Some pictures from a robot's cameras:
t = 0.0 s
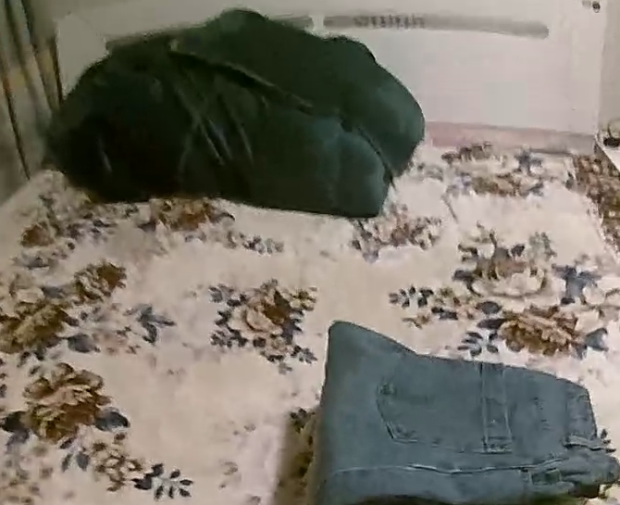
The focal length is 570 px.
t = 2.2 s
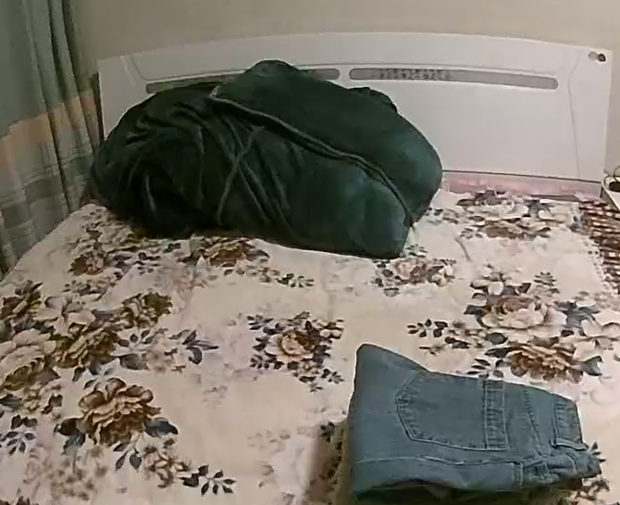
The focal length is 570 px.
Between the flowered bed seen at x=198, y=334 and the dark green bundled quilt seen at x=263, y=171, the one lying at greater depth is the dark green bundled quilt.
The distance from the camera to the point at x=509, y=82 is 172 cm.
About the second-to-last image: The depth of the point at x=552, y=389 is 58 cm.
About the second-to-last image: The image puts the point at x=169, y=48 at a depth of 137 cm.
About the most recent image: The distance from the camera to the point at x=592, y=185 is 177 cm.
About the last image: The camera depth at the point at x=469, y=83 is 174 cm.
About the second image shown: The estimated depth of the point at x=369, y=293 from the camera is 122 cm.
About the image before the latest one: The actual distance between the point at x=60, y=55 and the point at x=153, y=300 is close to 125 cm.
